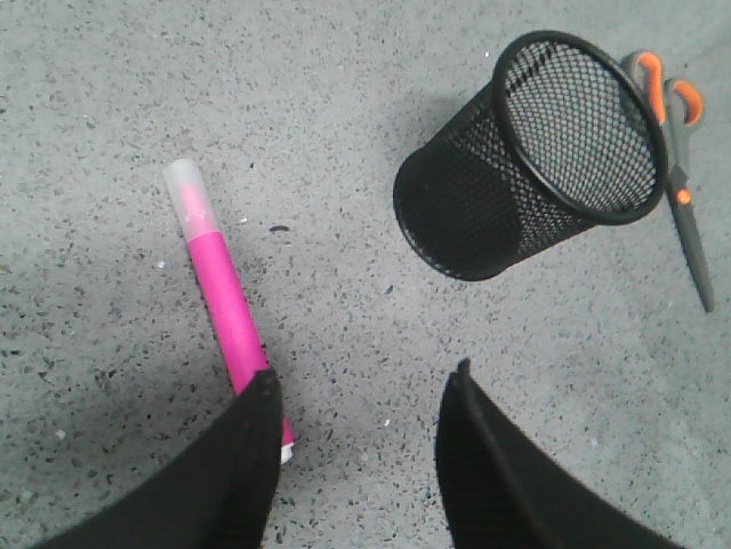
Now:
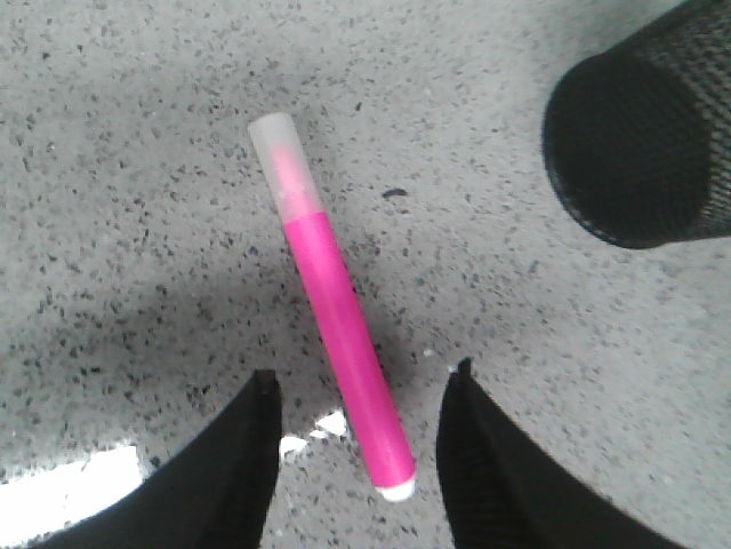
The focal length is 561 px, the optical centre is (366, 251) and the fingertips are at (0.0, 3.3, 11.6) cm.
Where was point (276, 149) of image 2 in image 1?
[184, 184]
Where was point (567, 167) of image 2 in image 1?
[410, 219]
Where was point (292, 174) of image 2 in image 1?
[196, 203]
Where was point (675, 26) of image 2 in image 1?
[469, 127]
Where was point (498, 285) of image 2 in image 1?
[362, 302]
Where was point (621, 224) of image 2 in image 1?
[454, 261]
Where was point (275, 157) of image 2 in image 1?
[183, 190]
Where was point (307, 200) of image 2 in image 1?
[207, 222]
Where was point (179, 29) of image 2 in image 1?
[112, 101]
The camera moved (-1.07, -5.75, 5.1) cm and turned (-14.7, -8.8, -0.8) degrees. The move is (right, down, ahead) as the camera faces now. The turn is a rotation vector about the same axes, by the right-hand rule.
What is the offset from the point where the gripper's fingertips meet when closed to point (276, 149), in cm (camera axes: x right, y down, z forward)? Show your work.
Same point in image 1: (184, 184)
Lens distortion: small
Corrected for the turn = (184, 184) rotated by (14.7, 8.8, 0.8) degrees = (269, 33)
Parallax in y = 33 − 149 = -116 px
Pixels from centre = 33 − 251 = -218 px
Depth = (focal length × move down − pixels from centre × move ahead) ÷ parallax = (561 × (-5.75) − (-218) × 5.1) ÷ (-116) = (-3225.75 − (-1111.8)) ÷ (-116) = -2113.95 ÷ (-116) = 18.2 cm
Right of the camera = (x − centre x) × depth ÷ focal length = (276 − 366) × 18.2 ÷ 561 = -2.9 cm
Down from the camera = (y − centre y) × depth ÷ focal length = (149 − 251) × 18.2 ÷ 561 = -3.3 cm
From the fingertips = (right, down, depth) − fingertips = (-2.9, -3.3, 18.2) − (0.0, 3.3, 11.6) = (-2.9, -6.6, 6.6) cm
Between the fingers? no
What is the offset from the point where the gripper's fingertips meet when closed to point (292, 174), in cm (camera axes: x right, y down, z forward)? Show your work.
Same point in image 1: (196, 203)
Lens distortion: small
Corrected for the turn = (196, 203) rotated by (14.7, 8.8, 0.8) degrees = (282, 54)
Parallax in y = 54 − 174 = -120 px
Pixels from centre = 54 − 251 = -197 px
Depth = (focal length × move down − pixels from centre × move ahead) ÷ parallax = (561 × (-5.75) − (-197) × 5.1) ÷ (-120) = (-3225.75 − (-1004.7)) ÷ (-120) = -2221.05 ÷ (-120) = 18.5 cm
Right of the camera = (x − centre x) × depth ÷ focal length = (292 − 366) × 18.5 ÷ 561 = -2.4 cm
Down from the camera = (y − centre y) × depth ÷ focal length = (174 − 251) × 18.5 ÷ 561 = -2.5 cm
From the fingertips = (right, down, depth) − fingertips = (-2.4, -2.5, 18.5) − (0.0, 3.3, 11.6) = (-2.4, -5.8, 6.9) cm
Between the fingers? no
